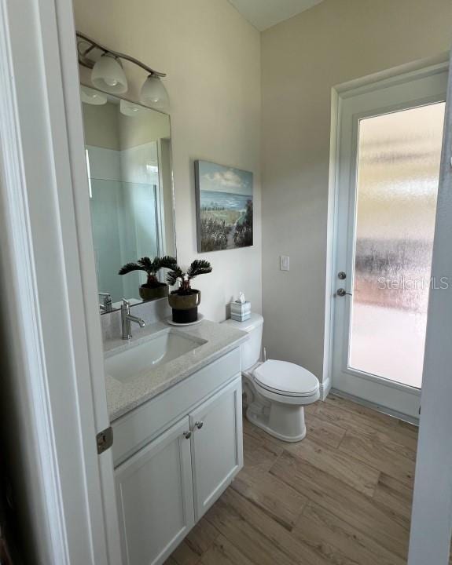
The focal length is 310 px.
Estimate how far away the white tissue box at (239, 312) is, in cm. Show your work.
Edges: (229, 311), (251, 311)
Real size ≈ 15.2 cm
Apparent size = 251 − 229 = 22 px
Depth = focal length × real size ÷ apparent size = 310 × 15.2 ÷ 22 = 214.2 cm
